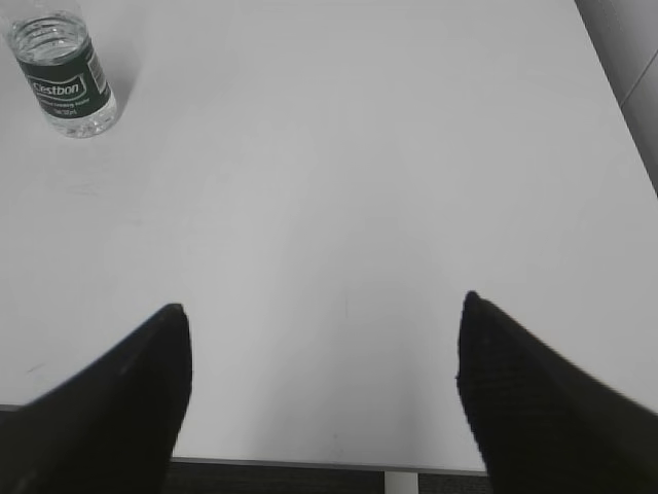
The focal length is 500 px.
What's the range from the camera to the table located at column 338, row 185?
429 millimetres
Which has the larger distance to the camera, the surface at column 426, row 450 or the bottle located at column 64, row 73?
The bottle located at column 64, row 73
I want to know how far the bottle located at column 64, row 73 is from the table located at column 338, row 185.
226 millimetres
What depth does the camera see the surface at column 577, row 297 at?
386 millimetres
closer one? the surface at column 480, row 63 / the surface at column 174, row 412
The surface at column 174, row 412
